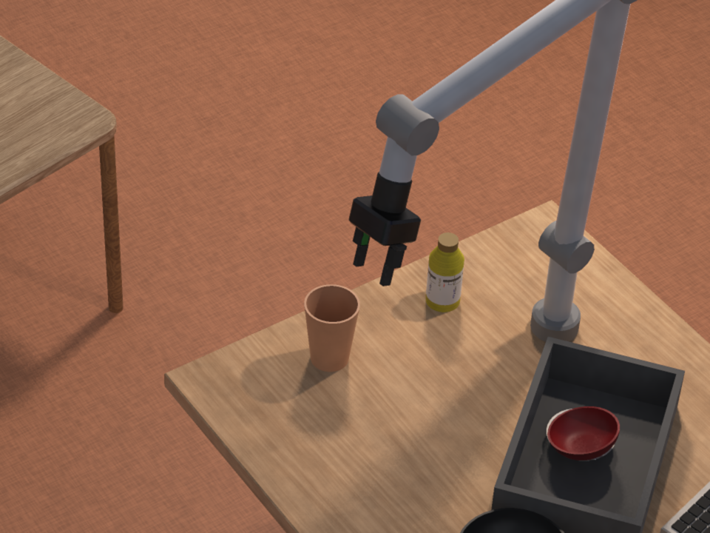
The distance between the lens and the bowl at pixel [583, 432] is 10 ft.
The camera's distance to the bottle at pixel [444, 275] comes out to 10 ft.
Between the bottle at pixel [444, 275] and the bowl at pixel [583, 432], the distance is 1 ft.
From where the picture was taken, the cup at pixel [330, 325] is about 10 ft away.
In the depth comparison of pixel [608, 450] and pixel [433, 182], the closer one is pixel [608, 450].
